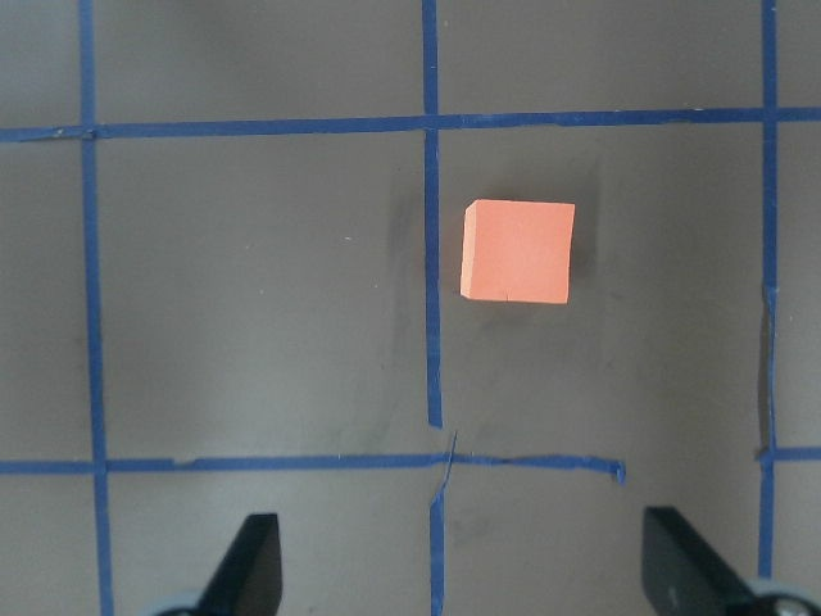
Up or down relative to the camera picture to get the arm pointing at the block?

Up.

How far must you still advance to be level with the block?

About 0.209 m.

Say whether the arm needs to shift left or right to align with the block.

Right.

